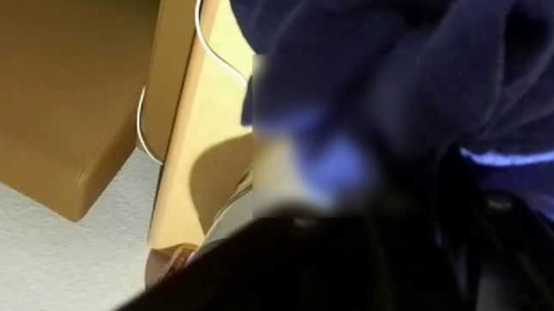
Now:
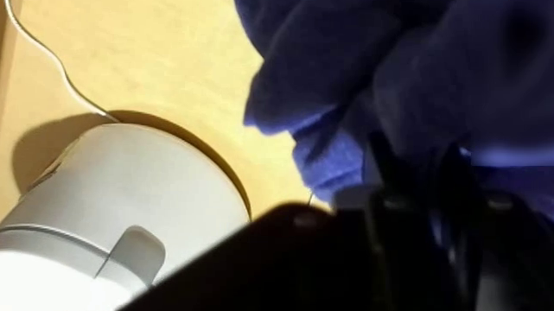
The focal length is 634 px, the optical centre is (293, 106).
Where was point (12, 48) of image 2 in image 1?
[199, 69]
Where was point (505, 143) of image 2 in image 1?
moved
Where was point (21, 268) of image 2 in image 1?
hidden
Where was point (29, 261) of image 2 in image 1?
hidden
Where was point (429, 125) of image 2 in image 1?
moved
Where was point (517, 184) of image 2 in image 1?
on the gripper
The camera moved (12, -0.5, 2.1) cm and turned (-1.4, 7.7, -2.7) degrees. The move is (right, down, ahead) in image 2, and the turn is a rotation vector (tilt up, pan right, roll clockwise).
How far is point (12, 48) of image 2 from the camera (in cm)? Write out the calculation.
Match in image 1: (199, 69)
Lens distortion: small
Corrected for the turn = (199, 69) rotated by (1.4, -7.7, 2.7) degrees = (112, 46)
Parallax in x = 112 - 12 = 100 px
Pixels from centre = 112 - 293 = -181 px
Depth = (focal length × move right - pixels from centre × move ahead) / parallax = (634 × 12 - (-181) × 2.1) / 100 = (7608 - (-380.1)) / 100 = 7988.1 / 100 = 79.9 cm
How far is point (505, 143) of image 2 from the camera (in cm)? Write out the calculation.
Match in image 1: it moved, so can't triangulate
Depth by eye ≈ 14.9 cm
